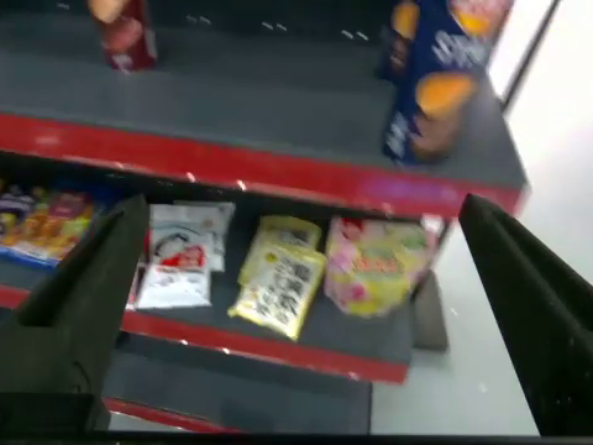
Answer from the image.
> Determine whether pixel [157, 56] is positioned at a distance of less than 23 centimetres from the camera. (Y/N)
N.
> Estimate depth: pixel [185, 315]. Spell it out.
Seventy-five centimetres.
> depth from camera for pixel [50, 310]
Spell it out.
Eight centimetres.
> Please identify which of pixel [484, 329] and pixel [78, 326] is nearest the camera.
Pixel [78, 326].
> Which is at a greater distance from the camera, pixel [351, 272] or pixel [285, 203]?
Pixel [285, 203].
